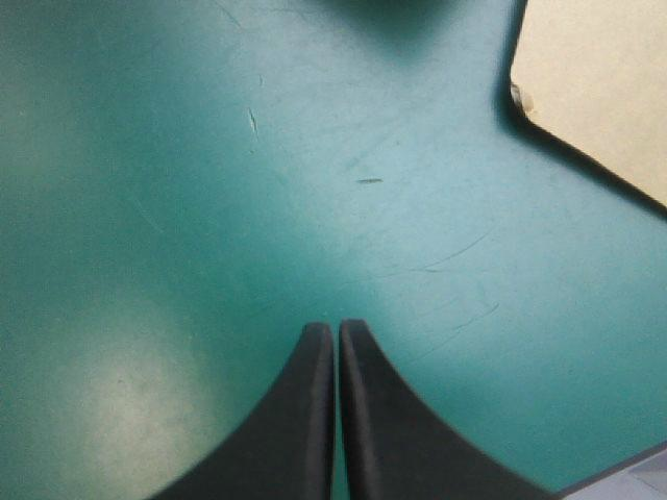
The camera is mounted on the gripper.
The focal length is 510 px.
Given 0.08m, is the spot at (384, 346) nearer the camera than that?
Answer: no
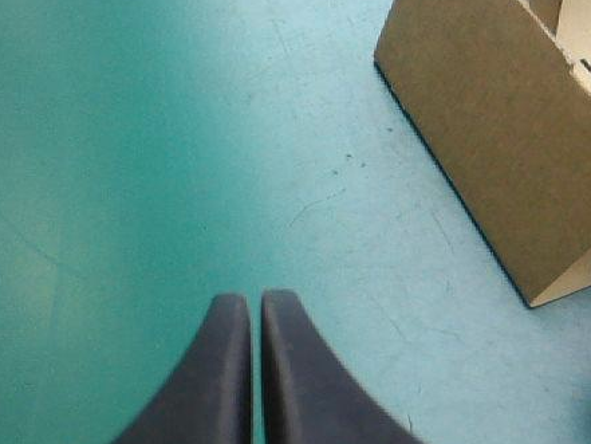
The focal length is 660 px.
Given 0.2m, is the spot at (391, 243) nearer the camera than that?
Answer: no
